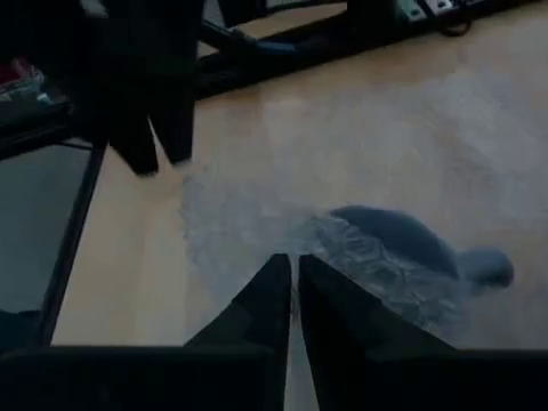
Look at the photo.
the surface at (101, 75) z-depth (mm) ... 148
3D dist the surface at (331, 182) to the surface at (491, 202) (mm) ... 127
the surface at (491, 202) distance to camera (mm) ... 292
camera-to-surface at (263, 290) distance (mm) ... 78
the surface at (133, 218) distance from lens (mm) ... 376
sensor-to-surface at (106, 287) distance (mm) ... 326
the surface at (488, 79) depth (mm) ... 384
